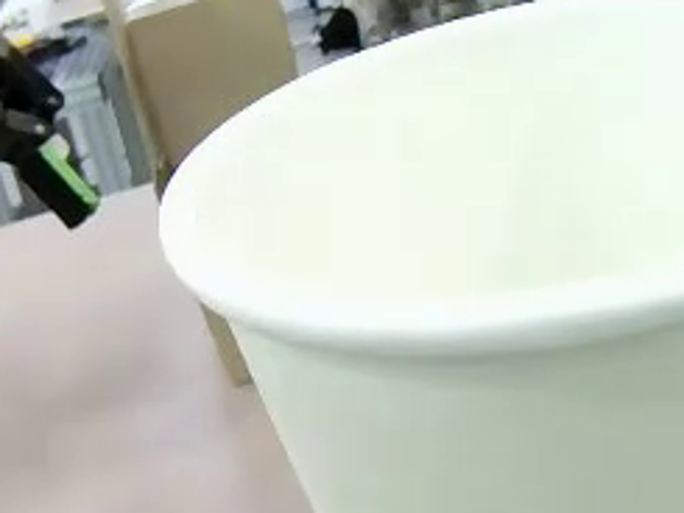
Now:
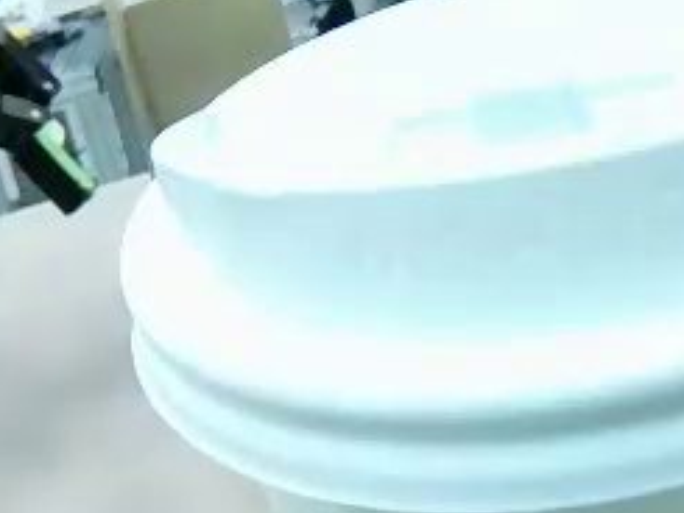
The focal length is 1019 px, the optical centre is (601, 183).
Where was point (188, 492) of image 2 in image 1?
[193, 507]
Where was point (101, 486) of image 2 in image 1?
[106, 500]
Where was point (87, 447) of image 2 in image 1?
[92, 461]
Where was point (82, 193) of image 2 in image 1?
[86, 208]
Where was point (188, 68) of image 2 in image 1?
[193, 82]
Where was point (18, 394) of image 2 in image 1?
[22, 407]
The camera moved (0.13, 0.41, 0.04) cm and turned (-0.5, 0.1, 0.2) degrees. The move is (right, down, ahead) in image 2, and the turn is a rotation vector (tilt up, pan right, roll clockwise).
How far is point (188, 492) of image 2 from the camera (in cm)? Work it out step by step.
Same point in image 1: (193, 507)
Lens distortion: too large to triangulate
Depth ≈ 37.9 cm
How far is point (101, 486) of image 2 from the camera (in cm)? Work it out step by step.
Same point in image 1: (106, 500)
Lens distortion: too large to triangulate
Depth ≈ 38.9 cm
